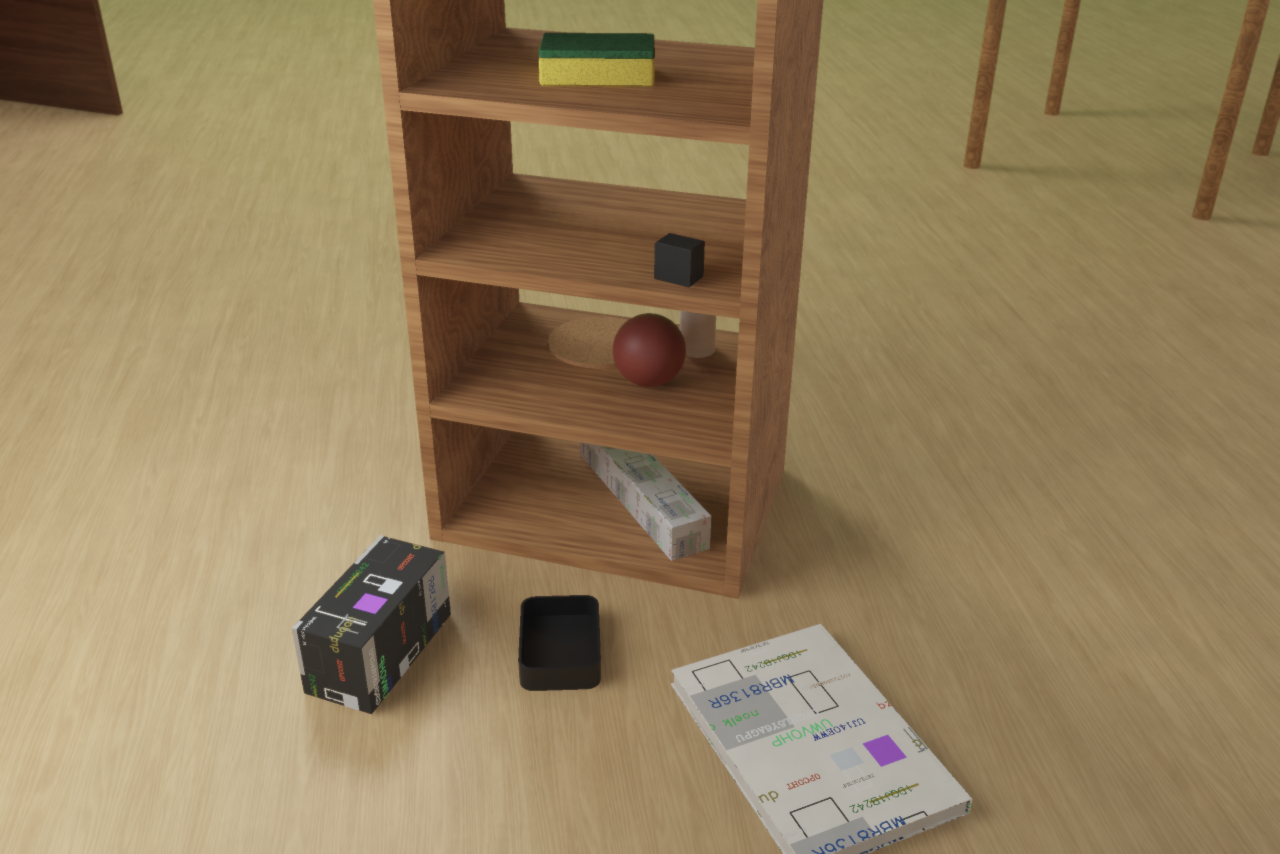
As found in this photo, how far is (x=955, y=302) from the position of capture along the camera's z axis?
5.273ft

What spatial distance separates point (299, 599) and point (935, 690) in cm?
55.8

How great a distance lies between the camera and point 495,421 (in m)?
1.059

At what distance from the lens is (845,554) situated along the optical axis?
1138mm

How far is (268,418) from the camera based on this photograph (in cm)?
134.1

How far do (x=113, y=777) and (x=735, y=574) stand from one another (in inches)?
20.64

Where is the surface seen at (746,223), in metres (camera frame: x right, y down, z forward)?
(0.079, -0.152, 0.896)

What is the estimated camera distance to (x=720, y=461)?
101.2 centimetres

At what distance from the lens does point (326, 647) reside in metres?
0.934

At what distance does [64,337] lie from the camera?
1.503 meters

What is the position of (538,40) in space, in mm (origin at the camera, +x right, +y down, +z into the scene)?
(-90, -342, 1063)

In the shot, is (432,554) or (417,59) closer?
(417,59)

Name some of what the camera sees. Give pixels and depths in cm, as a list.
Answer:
- box (372,623): 94.2 cm
- block (679,259): 94.6 cm

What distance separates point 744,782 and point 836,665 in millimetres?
145

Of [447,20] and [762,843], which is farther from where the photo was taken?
[447,20]

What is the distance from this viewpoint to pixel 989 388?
1410 mm

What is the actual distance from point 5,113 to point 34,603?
1.572 m

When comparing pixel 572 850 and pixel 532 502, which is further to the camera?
pixel 532 502
